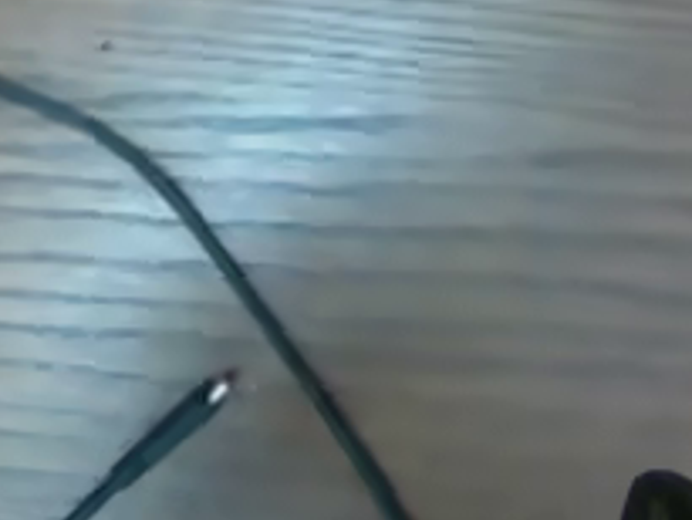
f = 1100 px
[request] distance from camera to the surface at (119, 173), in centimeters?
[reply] Roughly 28.1 cm from the viewpoint.
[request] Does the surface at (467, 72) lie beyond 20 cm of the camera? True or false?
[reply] True
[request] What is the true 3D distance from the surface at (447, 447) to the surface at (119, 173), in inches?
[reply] About 4.1 in, straight-line.
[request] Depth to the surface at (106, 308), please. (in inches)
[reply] Roughly 11.1 in from the viewpoint.
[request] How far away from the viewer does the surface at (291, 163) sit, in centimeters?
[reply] That's 28.2 cm.
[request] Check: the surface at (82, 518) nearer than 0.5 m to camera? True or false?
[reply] True
